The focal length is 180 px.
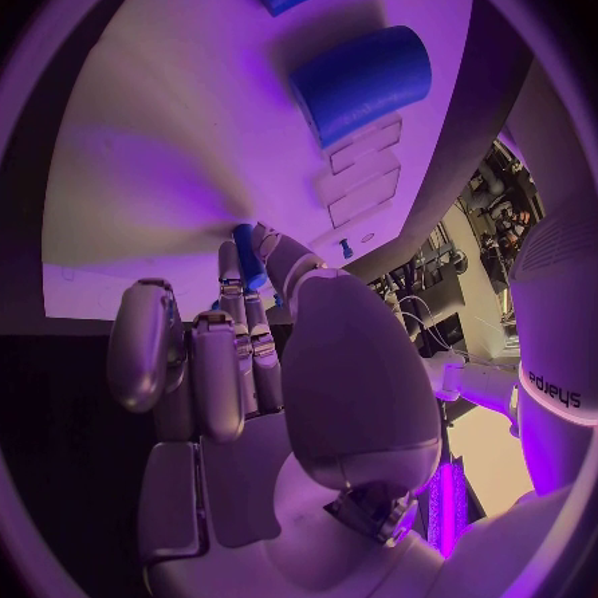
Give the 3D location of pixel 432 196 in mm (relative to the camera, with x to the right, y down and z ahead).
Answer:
(220, -136, 234)

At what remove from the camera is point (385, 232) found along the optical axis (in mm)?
283

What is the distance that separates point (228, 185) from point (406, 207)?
0.808 feet

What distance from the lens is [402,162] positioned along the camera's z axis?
14.2cm

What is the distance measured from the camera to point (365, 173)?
120 millimetres

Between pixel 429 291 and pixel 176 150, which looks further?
pixel 429 291

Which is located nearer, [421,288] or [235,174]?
[235,174]

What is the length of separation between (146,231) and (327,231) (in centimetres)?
18.4

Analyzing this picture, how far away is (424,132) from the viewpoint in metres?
0.11

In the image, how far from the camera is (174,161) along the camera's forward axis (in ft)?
0.23

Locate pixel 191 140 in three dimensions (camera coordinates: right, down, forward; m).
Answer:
(-0.053, -0.065, 0.068)

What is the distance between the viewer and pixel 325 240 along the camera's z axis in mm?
218

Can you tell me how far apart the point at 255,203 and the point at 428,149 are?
0.573 feet

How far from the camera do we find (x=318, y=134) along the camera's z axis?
0.213 feet

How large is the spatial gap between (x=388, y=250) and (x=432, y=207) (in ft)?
0.48

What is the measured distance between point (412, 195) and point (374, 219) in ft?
0.21

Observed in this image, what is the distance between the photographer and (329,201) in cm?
13.2

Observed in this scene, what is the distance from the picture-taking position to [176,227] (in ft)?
0.36

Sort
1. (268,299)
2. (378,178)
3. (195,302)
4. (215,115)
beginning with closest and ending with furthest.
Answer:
1. (215,115)
2. (378,178)
3. (195,302)
4. (268,299)

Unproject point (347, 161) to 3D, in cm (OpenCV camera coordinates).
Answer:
(3.4, -7.5, 10.8)

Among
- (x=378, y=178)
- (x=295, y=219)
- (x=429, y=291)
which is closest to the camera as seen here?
(x=378, y=178)

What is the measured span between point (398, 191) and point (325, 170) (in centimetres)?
11.8

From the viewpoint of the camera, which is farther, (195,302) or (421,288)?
(421,288)
